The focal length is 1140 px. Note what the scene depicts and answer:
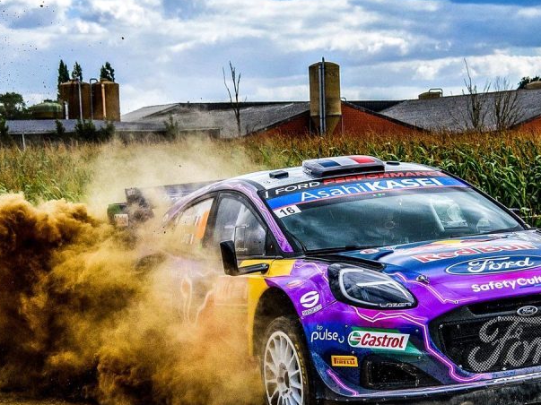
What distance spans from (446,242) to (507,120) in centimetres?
4200

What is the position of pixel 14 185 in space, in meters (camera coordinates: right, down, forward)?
(-5.32, -0.36, 23.94)

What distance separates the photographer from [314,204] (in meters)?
7.98

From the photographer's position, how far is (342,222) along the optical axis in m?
7.80

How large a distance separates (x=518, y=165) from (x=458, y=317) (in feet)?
47.7

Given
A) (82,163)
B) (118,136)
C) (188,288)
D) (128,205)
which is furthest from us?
(118,136)

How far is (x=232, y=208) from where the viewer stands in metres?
8.46

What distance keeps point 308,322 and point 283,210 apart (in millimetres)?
1331

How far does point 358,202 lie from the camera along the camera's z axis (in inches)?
316

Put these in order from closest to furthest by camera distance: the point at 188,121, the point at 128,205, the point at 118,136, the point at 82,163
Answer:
1. the point at 128,205
2. the point at 82,163
3. the point at 118,136
4. the point at 188,121

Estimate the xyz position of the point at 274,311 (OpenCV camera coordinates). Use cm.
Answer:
(2, 69, 723)

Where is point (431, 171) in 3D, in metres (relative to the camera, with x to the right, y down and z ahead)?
(1.26, -0.24, 8.82)

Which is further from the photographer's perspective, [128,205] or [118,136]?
[118,136]

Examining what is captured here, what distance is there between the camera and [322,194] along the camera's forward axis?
810 cm

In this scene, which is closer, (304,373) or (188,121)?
(304,373)

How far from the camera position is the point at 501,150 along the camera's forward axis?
2161 centimetres

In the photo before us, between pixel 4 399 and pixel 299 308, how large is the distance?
3591 millimetres

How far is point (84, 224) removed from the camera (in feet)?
34.5

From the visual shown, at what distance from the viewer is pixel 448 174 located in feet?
29.4

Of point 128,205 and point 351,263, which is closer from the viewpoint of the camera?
point 351,263

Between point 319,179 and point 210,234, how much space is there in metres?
0.93

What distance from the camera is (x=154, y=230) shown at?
9.45 m

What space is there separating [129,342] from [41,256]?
76.8 inches
